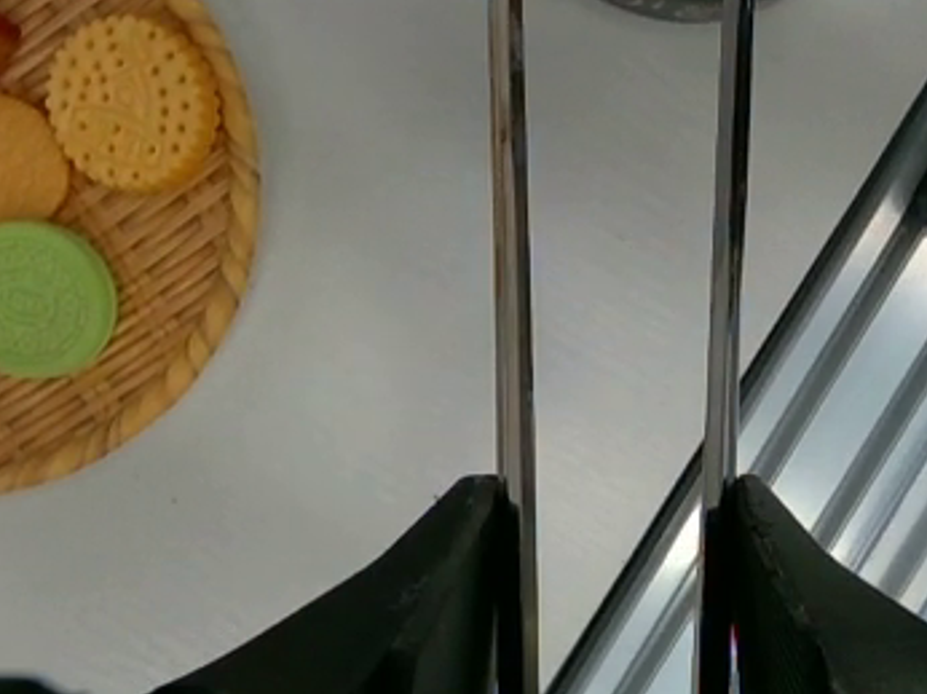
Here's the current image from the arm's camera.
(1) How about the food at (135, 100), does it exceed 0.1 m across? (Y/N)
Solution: N
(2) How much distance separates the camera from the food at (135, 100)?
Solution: The camera is 0.280 m from the food at (135, 100).
